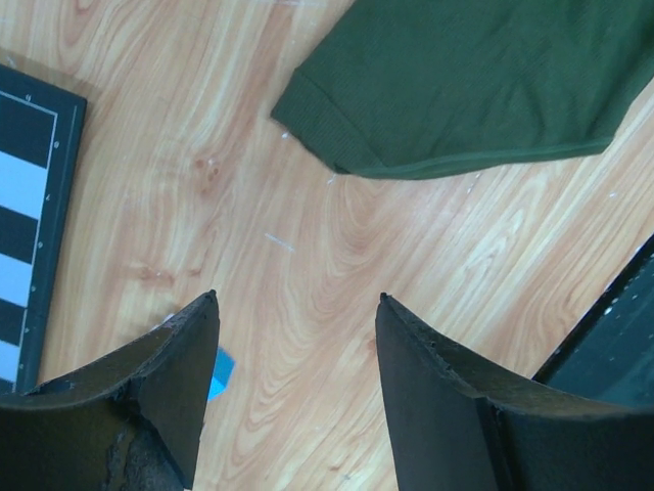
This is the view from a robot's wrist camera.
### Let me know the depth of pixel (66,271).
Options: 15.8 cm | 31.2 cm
31.2 cm

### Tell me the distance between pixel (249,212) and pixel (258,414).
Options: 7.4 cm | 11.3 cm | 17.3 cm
17.3 cm

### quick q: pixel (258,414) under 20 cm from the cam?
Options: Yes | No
No

